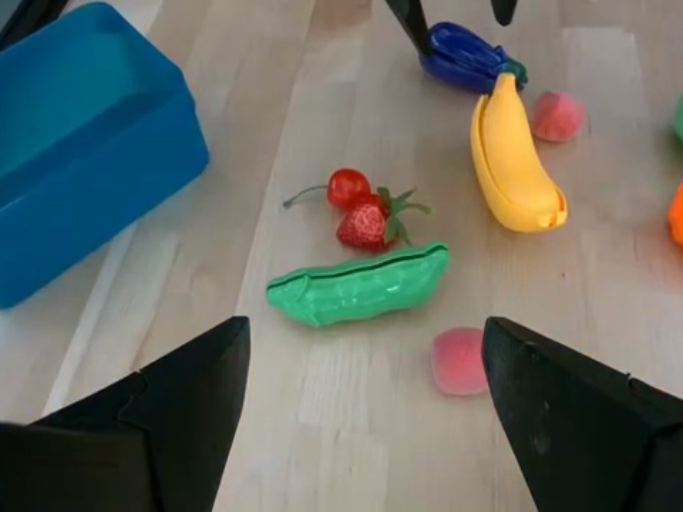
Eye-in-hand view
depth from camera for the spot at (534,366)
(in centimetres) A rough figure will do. Looks like 9 cm.
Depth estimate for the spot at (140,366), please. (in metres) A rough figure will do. Looks like 0.24 m.
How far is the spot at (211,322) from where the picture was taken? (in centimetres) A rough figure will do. Its depth is about 25 cm.
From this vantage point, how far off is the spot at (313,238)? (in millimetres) About 269 mm from the camera.
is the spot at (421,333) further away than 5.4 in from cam Yes
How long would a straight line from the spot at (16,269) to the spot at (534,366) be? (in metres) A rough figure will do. Best guess: 0.28 m.
